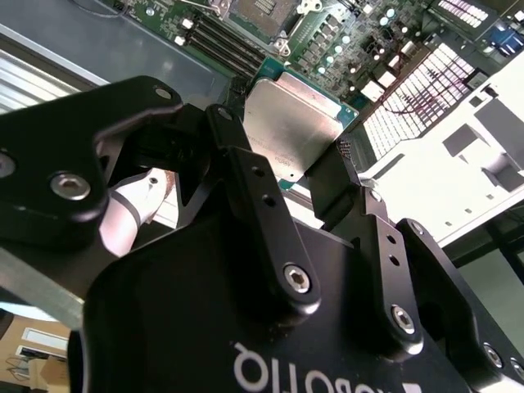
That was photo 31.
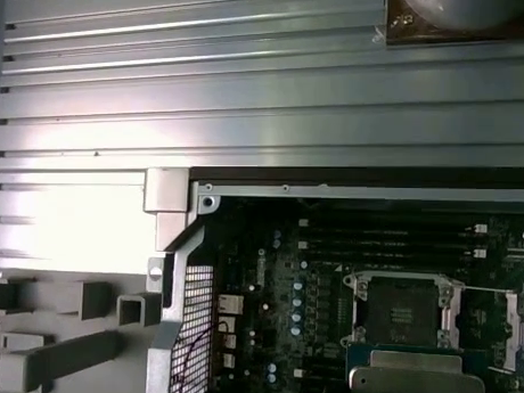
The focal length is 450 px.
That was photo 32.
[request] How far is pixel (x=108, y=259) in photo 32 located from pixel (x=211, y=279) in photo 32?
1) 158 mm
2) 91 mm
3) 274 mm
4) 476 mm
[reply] 1
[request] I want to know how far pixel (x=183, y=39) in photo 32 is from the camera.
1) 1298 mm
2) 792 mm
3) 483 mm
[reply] 3
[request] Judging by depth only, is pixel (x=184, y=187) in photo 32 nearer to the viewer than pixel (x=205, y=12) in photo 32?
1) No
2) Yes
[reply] 2
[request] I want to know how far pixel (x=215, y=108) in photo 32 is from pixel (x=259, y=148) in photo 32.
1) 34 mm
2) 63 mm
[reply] 2
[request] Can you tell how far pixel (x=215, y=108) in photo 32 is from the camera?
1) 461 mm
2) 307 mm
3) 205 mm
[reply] 1
